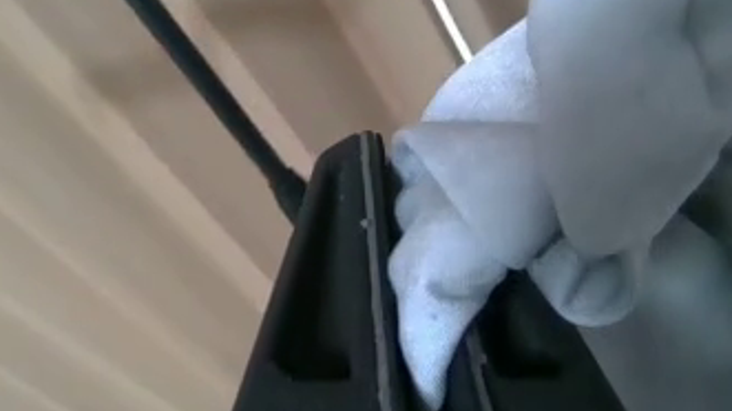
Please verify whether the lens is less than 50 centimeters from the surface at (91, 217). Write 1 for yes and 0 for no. 0
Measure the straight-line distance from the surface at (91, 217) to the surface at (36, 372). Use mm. 381 millimeters.
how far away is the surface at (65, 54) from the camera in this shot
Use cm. 75.3 centimeters.
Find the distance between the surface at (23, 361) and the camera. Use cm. 113.3 centimeters.
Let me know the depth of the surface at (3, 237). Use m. 0.951 meters.
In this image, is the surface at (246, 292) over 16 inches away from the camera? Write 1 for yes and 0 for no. 1
